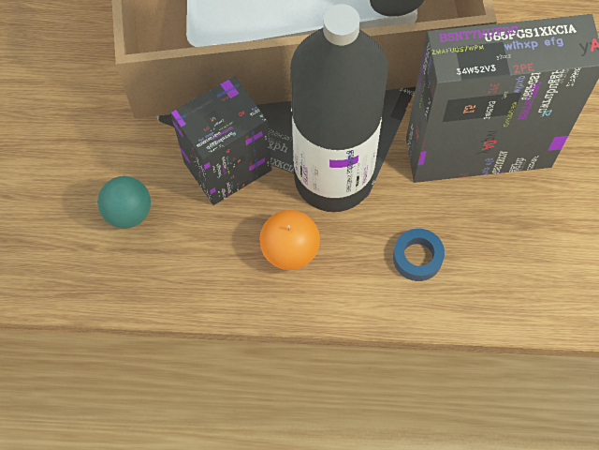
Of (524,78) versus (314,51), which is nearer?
(314,51)

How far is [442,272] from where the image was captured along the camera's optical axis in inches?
42.38

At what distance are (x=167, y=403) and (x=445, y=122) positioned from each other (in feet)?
2.796

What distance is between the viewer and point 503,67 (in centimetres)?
91.4

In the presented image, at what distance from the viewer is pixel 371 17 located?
1120 mm

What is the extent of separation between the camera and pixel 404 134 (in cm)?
113.8

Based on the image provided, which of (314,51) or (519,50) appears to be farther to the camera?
(519,50)

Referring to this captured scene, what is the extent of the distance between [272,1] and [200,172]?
0.241 metres

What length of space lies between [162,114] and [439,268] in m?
0.360

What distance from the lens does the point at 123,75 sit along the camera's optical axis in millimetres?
1060

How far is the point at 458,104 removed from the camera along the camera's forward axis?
3.127ft

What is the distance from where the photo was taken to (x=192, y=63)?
3.458ft

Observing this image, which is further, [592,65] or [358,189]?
[358,189]

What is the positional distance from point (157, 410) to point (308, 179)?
0.735 meters

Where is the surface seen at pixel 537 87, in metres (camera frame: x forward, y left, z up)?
(0.940, -0.223, 0.128)

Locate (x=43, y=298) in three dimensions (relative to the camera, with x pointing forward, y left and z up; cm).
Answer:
(107.0, 27.3, -7.8)

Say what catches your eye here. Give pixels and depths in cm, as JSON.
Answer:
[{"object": "ball", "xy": [124, 202], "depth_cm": 105.2}]

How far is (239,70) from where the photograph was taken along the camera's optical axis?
3.542 feet
